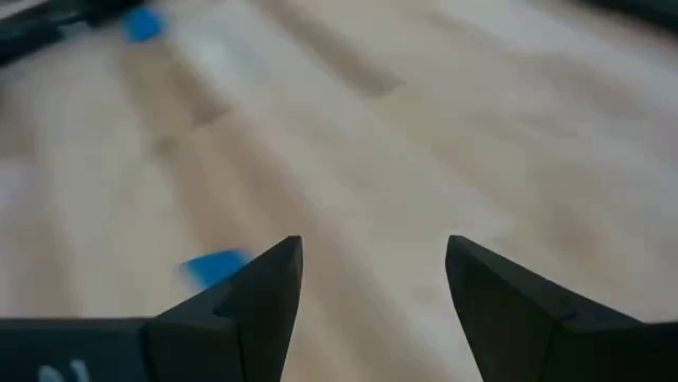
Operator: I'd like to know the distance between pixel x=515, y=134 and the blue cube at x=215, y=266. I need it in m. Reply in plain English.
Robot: Straight line: 0.236m.
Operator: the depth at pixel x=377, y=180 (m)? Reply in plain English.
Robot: 0.250m from the camera.
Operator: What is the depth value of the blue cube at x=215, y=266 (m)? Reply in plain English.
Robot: Maybe 0.232m.
